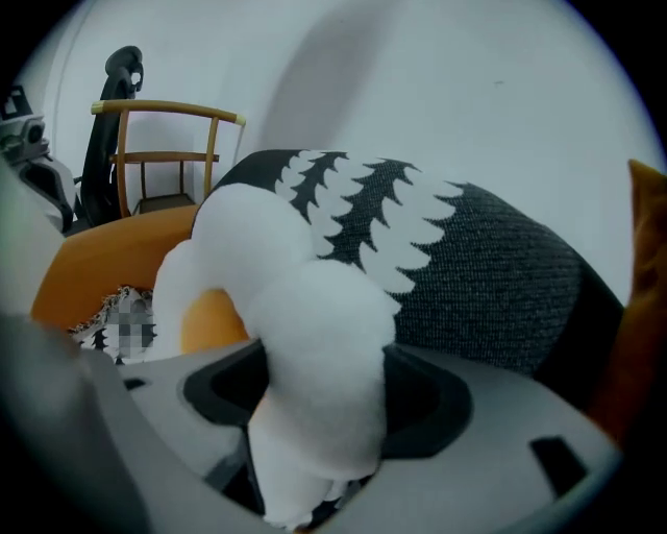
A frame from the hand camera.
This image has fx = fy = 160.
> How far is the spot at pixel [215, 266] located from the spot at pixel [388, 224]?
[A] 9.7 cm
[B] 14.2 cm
B
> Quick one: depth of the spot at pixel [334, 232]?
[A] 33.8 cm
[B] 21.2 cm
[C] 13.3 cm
C
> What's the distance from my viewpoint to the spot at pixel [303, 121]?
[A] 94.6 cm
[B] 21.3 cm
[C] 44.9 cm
B
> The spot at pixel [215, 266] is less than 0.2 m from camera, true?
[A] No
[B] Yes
B
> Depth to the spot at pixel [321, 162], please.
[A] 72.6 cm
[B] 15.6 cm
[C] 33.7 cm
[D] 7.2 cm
B
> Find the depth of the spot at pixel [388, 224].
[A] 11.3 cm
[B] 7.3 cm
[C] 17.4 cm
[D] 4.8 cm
A
